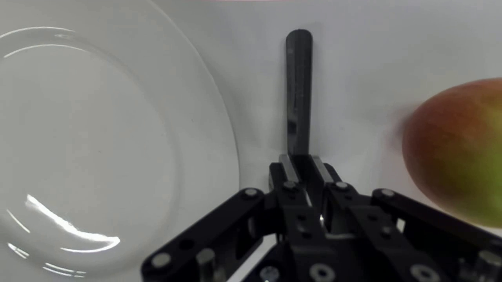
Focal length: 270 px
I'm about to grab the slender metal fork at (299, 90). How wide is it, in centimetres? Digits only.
1.5
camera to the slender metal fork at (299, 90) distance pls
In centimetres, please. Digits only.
15.9
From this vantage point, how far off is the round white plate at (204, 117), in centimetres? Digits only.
17.2
